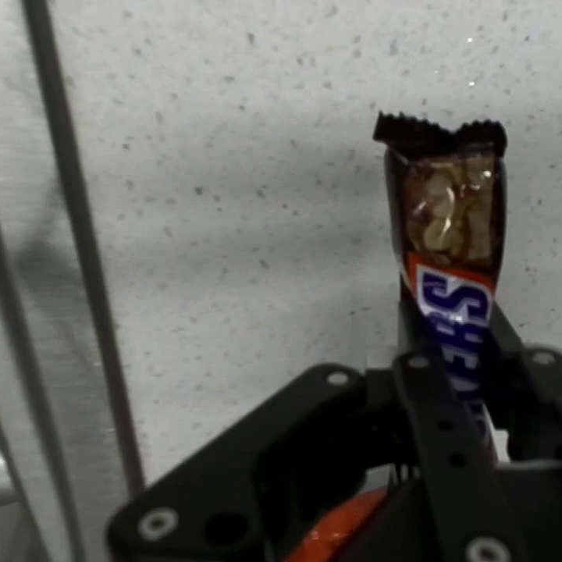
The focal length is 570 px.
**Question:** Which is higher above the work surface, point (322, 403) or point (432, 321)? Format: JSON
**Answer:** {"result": "point (322, 403)"}

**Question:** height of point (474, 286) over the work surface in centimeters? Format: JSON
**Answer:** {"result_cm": 8.4}

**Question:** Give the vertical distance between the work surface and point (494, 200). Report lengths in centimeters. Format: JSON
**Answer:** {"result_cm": 8.1}

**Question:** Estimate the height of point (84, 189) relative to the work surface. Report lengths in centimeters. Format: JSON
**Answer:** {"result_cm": 0.0}

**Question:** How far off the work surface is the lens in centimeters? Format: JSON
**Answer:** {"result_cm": 19.8}

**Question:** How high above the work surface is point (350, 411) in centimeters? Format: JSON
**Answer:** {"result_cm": 11.0}

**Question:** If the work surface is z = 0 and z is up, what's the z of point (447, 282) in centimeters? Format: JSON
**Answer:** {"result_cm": 8.2}

